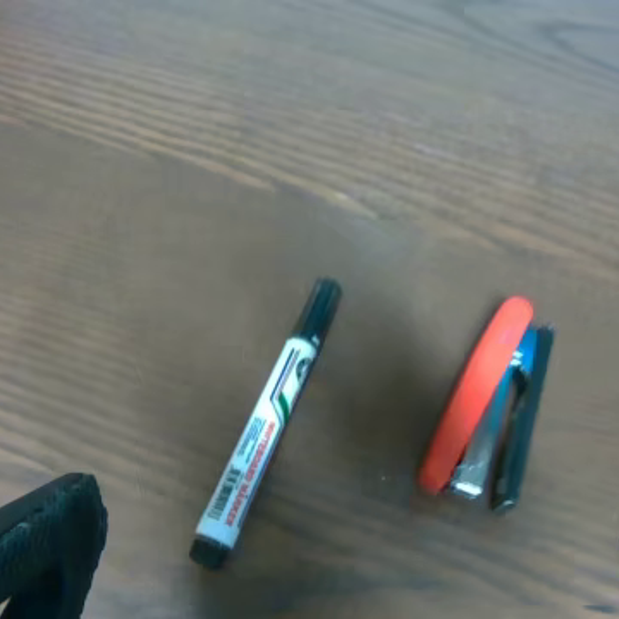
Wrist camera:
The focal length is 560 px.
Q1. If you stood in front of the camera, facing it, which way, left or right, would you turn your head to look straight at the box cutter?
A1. left

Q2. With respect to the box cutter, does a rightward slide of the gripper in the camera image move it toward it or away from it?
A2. toward it

